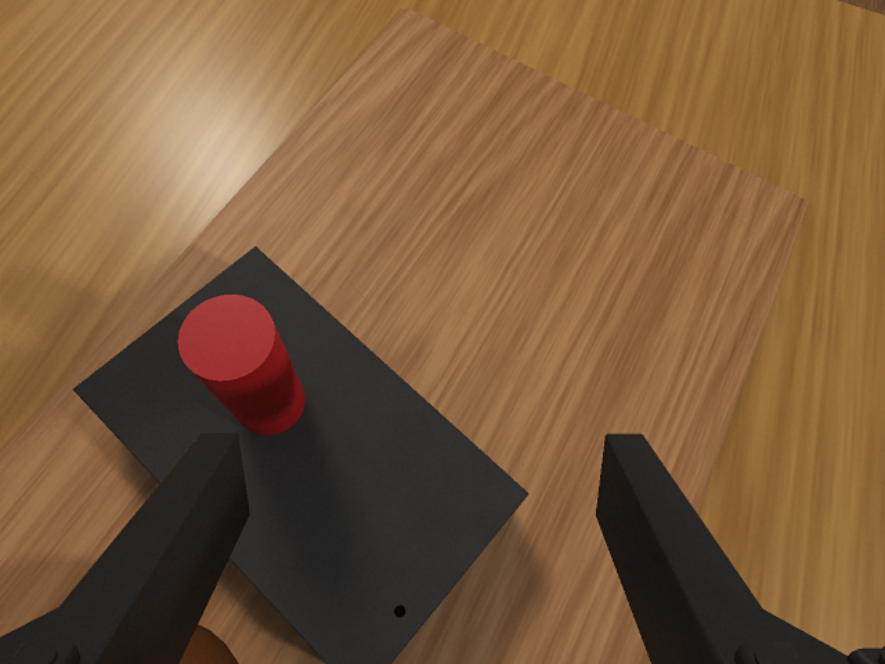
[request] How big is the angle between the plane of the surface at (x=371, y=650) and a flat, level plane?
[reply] 0 degrees
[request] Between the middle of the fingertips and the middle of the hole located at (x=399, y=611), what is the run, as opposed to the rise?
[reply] 3.1 centimetres
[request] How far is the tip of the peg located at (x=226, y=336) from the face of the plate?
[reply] 6.8 centimetres
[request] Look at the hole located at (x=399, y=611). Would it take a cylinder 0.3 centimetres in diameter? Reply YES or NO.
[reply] YES
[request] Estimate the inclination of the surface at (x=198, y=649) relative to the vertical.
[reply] 23 degrees
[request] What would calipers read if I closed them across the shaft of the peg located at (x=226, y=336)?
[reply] 2.7 centimetres
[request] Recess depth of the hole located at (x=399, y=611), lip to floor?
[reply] 0.6 centimetres
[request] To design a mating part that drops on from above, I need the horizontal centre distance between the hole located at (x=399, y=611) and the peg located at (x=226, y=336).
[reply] 9.3 centimetres
